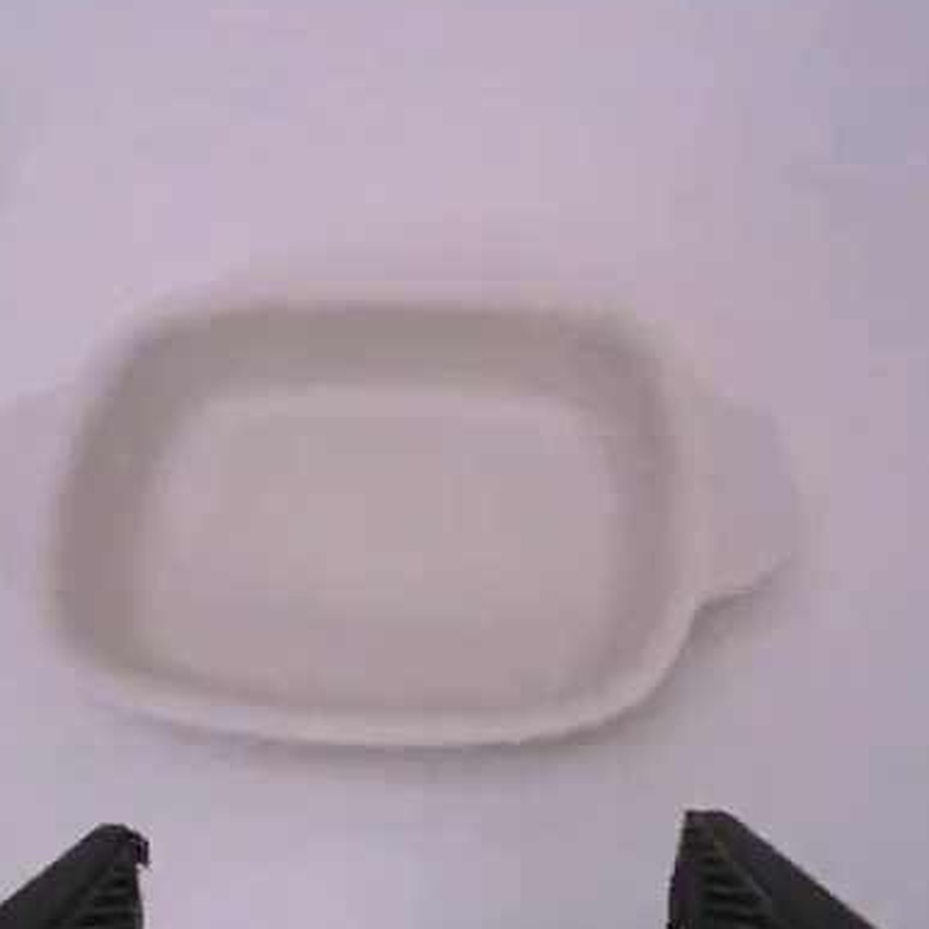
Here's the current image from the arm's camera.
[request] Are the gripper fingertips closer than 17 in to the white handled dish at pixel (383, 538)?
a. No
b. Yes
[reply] b
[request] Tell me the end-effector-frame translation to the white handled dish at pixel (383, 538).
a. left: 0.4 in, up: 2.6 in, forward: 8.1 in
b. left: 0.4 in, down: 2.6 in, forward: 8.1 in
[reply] b
